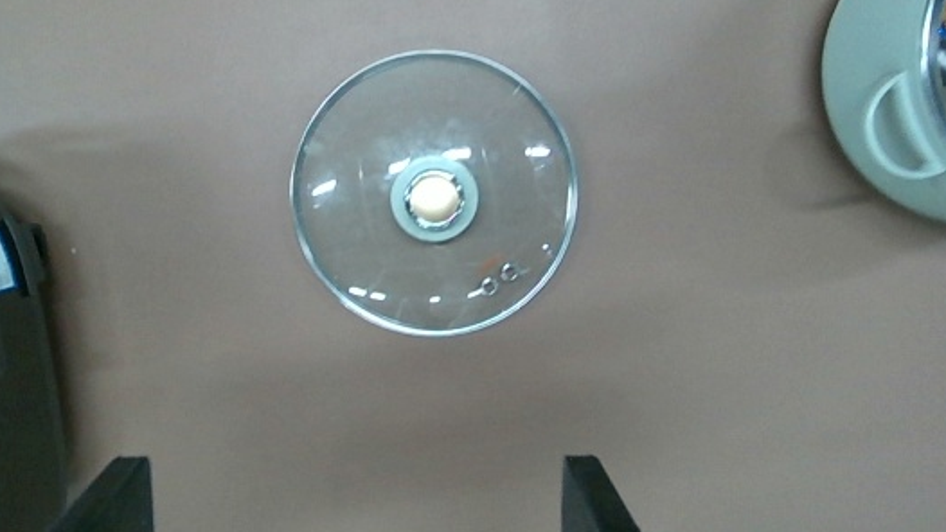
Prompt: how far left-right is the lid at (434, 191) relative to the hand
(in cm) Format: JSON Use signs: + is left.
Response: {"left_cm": -3.3}

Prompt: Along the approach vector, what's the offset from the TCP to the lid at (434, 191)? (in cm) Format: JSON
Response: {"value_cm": 37.4}

